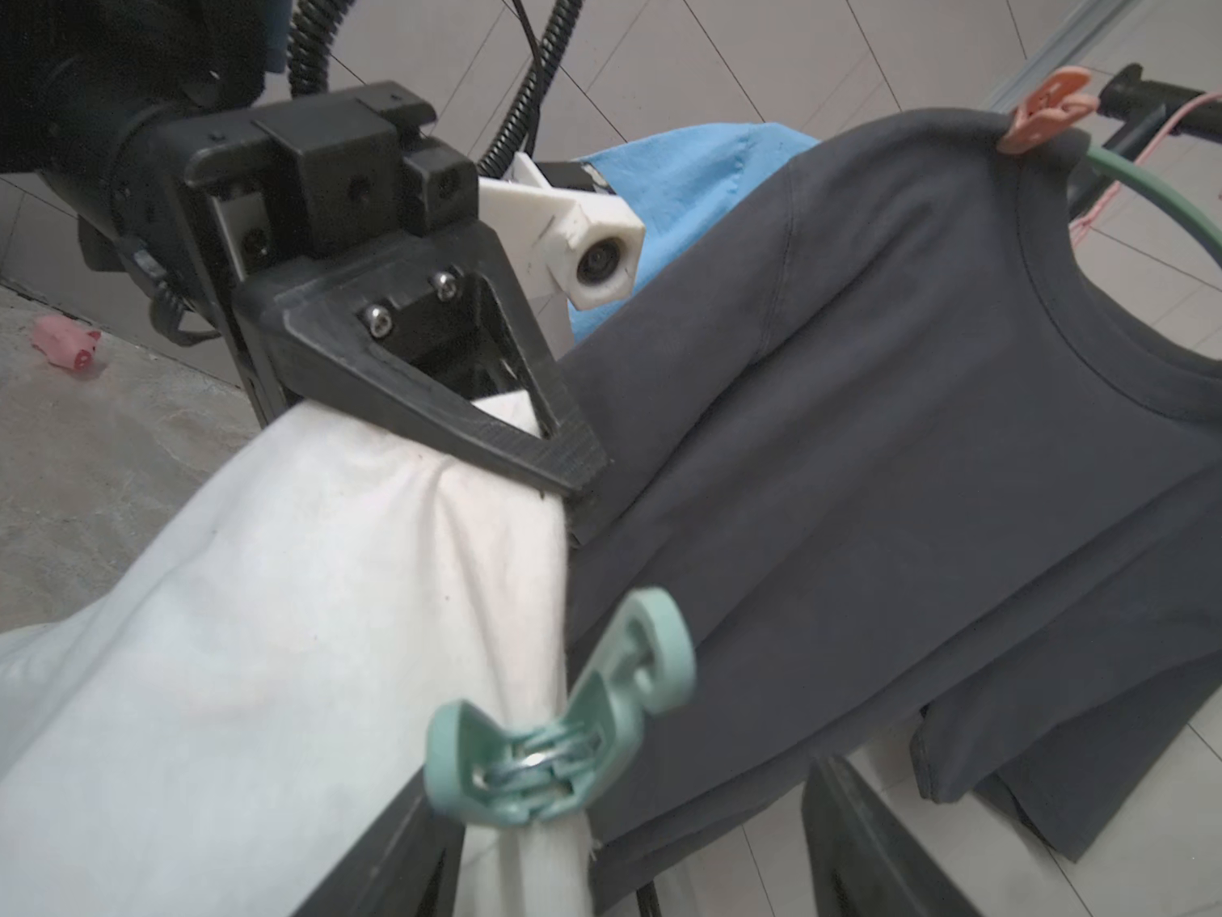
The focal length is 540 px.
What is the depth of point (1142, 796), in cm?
38.5
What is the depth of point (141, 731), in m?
0.09
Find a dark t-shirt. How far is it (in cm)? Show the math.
Pixel: (948, 498)
Edges: (898, 115), (970, 788)
Apparent size = sqrt((970 - 898)^2 + (788 - 115)^2) = 677 px
Real size: about 40.6 cm
Distance = focal length * real size / apparent size = 540 * 40.6 / 677 = 32.4 cm
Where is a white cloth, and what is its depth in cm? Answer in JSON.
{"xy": [150, 761], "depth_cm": 9.2}
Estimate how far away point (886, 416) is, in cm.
32.1
